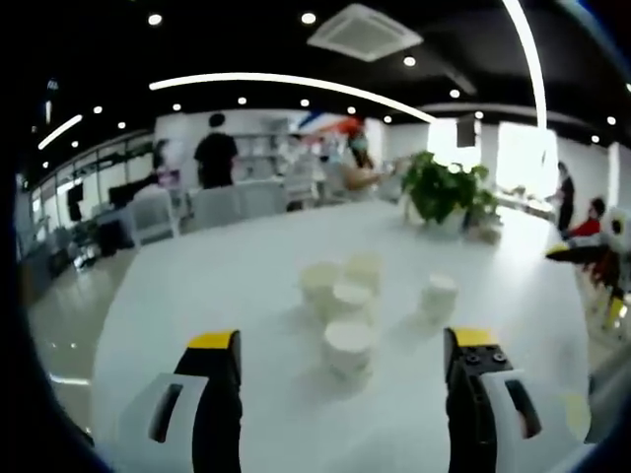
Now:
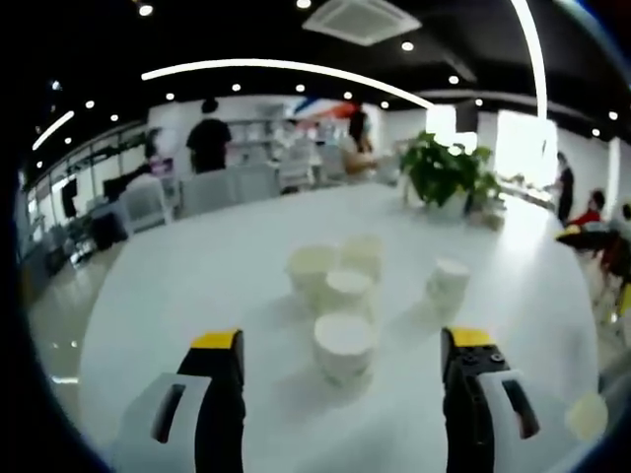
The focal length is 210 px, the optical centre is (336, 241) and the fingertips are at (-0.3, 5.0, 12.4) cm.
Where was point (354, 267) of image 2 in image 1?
[356, 281]
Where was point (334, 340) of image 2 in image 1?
[340, 345]
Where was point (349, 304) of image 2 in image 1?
[351, 313]
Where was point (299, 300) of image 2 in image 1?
[309, 311]
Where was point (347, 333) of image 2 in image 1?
[351, 337]
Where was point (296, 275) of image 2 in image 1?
[306, 289]
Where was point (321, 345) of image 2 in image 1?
[329, 349]
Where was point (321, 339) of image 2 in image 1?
[329, 344]
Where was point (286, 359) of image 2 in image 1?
[296, 361]
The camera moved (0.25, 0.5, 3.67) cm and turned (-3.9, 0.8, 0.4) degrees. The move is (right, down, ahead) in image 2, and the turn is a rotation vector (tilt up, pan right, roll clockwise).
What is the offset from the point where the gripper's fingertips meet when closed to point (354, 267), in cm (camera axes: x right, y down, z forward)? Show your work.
In image 1: (356, 281)
Lens distortion: small
With the camera's turn undone = (356, 281) rotated by (3.9, -0.8, -0.4) degrees = (353, 266)
Disparity in x = 353 - 354 = -1 px, too small to triangulate
Estimated depth ≈ 27.9 cm
Right of the camera = (x - centre x) · depth / focal length = (354 - 336) · 27.9 / 210 = 2.4 cm
Down from the camera = (y - centre y) · depth / focal length = (267 - 241) · 27.9 / 210 = 3.5 cm
From the fingertips = (right, down, depth) - fingertips = (2.4, 3.5, 27.9) - (-0.3, 5.0, 12.4) = (2.7, -1.5, 15.5) cm
Is that point where the fingertips would close? no
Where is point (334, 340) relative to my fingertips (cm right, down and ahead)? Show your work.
In image 1: (340, 345)
Lens distortion: too large to triangulate
Estimated depth ≈ 15.4 cm
Right of the camera ≈ -0.1 cm
Down from the camera ≈ 7.8 cm
From the fingertips = (right, down, depth) - fingertips = (-0.1, 7.8, 15.4) - (-0.3, 5.0, 12.4) = (0.2, 2.8, 3.0) cm
Is that point where the fingertips would close? no
